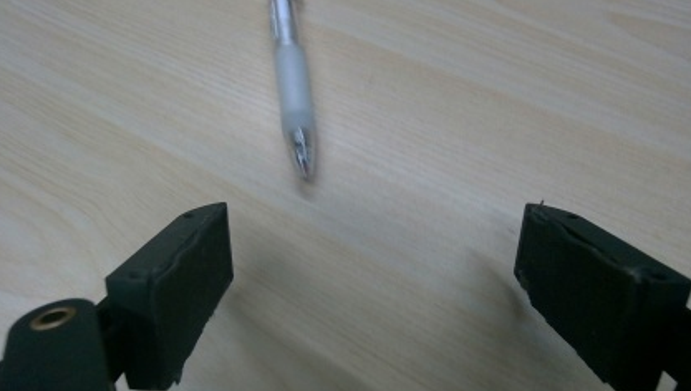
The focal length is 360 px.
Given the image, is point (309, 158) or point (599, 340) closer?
point (599, 340)

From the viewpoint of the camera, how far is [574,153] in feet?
0.418

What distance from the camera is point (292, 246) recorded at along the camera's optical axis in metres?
0.113

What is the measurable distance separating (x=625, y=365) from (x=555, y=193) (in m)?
0.070

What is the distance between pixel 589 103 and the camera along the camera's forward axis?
0.448 feet

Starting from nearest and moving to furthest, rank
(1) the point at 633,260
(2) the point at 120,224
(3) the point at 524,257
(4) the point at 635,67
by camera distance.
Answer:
1. (1) the point at 633,260
2. (3) the point at 524,257
3. (2) the point at 120,224
4. (4) the point at 635,67

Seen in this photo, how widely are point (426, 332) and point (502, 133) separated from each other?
0.076 meters

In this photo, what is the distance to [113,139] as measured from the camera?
0.129 meters

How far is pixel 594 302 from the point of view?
0.221 feet

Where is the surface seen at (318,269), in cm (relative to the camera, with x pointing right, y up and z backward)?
(-0.8, -2.3, -11.1)

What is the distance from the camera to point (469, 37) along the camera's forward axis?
0.151 m

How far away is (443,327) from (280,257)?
2.07 inches

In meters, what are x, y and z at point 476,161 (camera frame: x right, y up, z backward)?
(0.046, 0.012, -0.126)

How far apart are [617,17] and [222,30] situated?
0.558 feet

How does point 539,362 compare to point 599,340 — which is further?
point 539,362

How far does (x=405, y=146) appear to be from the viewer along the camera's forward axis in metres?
0.128

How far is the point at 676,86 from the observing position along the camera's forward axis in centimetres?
14.0

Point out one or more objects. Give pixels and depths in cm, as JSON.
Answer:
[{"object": "pen", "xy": [292, 90], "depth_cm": 12.7}]
